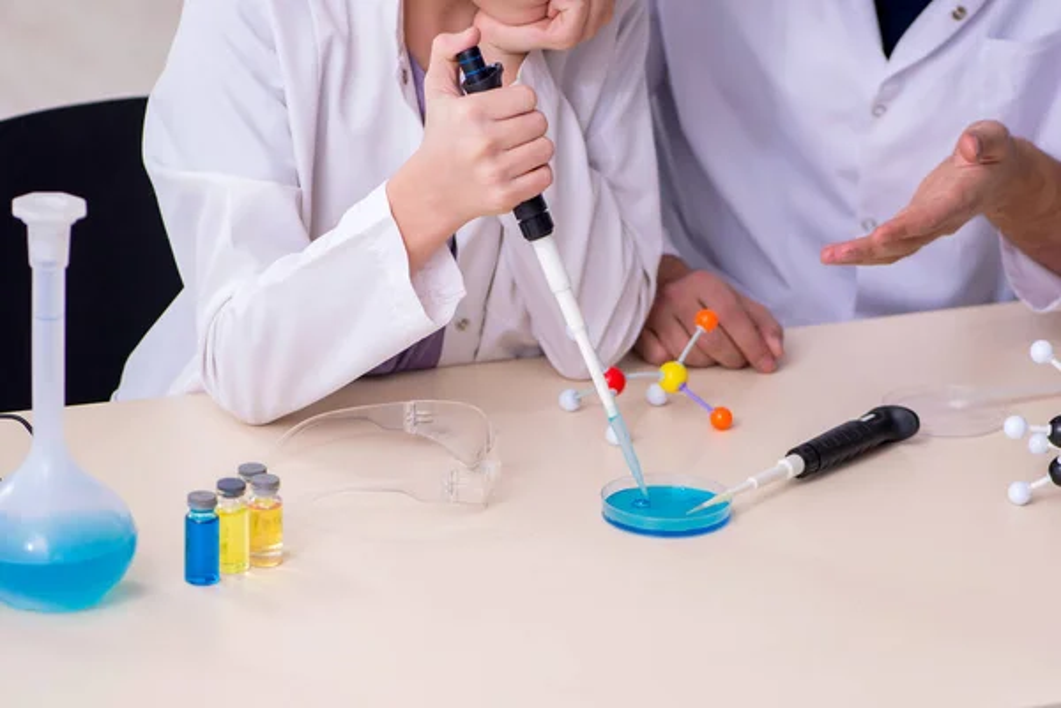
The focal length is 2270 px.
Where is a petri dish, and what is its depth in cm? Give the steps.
Pixel: (664, 505)
Endpoints: (602, 503), (729, 508)
Size in the image = sqrt((729 - 602)**2 + (508 - 503)**2) = 127 px
Actual size ~ 7.8 cm
Depth = focal length * actual size / size in the image = 2270 * 7.8 / 127 = 139.4 cm
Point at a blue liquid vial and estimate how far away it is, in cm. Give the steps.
Pixel: (202, 540)
Endpoints: (202, 492), (202, 584)
Size in the image = 584 - 492 = 92 px
Actual size ~ 5.2 cm
Depth = focal length * actual size / size in the image = 2270 * 5.2 / 92 = 128.3 cm
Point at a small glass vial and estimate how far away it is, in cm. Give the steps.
Pixel: (234, 526)
Endpoints: (230, 477), (236, 574)
Size in the image = sqrt((236 - 230)**2 + (574 - 477)**2) = 97 px
Actual size ~ 5.6 cm
Depth = focal length * actual size / size in the image = 2270 * 5.6 / 97 = 131.1 cm
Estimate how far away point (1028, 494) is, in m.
1.41
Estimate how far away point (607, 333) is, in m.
1.68
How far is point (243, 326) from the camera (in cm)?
149.7
